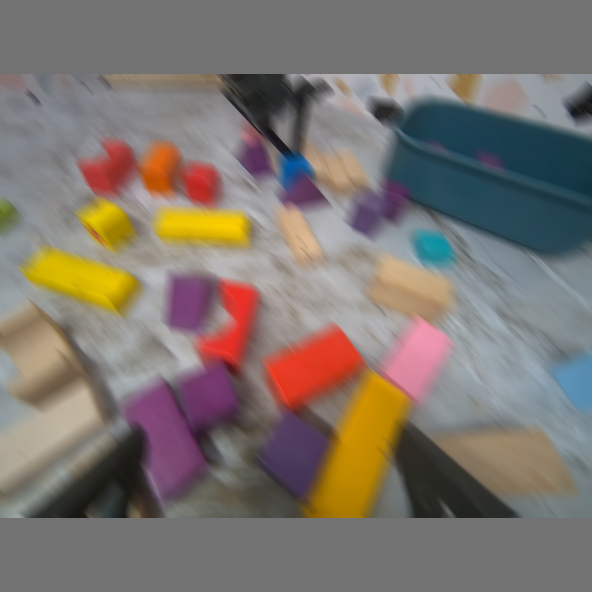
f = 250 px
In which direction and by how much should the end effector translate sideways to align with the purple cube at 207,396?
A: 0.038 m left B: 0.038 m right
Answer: A: 0.038 m left
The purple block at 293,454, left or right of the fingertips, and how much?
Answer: 0.010 m right.
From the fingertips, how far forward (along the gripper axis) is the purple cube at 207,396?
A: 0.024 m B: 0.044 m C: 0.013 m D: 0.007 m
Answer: B: 0.044 m
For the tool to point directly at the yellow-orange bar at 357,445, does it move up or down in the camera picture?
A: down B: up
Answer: A: down
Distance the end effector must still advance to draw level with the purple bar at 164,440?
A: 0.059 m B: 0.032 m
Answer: B: 0.032 m
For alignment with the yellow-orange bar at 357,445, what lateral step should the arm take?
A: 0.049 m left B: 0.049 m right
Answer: B: 0.049 m right
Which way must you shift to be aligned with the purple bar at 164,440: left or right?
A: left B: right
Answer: A: left
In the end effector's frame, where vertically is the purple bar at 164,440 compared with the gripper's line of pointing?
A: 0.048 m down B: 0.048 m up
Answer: A: 0.048 m down
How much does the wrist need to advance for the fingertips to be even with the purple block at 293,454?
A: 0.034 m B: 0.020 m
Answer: B: 0.020 m
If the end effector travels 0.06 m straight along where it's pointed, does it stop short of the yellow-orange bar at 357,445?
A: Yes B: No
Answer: B: No
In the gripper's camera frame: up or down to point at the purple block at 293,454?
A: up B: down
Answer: B: down
